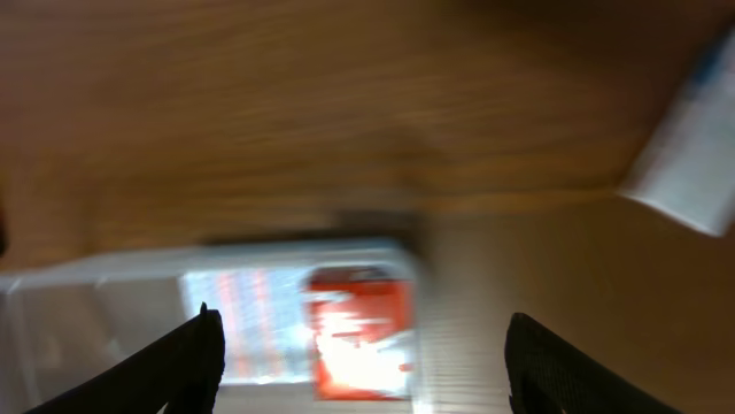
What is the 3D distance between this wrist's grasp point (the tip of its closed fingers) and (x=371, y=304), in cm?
14.8

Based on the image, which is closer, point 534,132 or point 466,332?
point 534,132

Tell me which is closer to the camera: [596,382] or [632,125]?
[596,382]

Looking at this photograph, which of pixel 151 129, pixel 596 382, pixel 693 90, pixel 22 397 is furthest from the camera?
pixel 22 397

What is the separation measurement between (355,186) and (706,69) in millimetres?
252

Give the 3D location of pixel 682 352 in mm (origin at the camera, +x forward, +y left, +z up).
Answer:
(276, -238, -110)

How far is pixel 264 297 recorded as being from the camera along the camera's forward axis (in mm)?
296

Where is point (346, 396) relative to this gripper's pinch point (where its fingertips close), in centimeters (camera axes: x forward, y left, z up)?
(15.9, 1.2, -9.6)

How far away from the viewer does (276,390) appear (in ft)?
1.071

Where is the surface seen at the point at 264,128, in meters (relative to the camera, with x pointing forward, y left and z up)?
(0.303, 0.081, 0.063)

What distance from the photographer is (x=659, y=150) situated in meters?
0.252

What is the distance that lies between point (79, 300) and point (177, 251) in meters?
0.120

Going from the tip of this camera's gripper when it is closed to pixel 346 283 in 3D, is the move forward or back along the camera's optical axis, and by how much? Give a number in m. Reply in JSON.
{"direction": "forward", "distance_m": 0.147}

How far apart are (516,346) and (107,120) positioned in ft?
1.205

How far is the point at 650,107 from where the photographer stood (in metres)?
0.259

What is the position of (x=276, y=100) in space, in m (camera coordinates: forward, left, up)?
(0.299, 0.071, 0.084)

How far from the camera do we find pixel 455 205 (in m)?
0.288

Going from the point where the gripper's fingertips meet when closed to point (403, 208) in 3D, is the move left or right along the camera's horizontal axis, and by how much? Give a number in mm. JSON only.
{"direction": "right", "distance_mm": 31}

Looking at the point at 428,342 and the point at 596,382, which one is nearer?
the point at 596,382

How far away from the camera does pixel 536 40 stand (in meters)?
0.264

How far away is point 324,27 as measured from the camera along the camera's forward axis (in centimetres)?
28.5

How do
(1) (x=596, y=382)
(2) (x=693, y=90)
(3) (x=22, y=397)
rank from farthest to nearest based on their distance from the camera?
(3) (x=22, y=397)
(2) (x=693, y=90)
(1) (x=596, y=382)

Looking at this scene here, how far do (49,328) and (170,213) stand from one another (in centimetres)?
18.2

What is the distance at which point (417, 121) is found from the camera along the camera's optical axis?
0.933ft

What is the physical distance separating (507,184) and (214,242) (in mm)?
246

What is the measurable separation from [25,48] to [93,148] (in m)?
0.104

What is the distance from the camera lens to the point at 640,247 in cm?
27.1
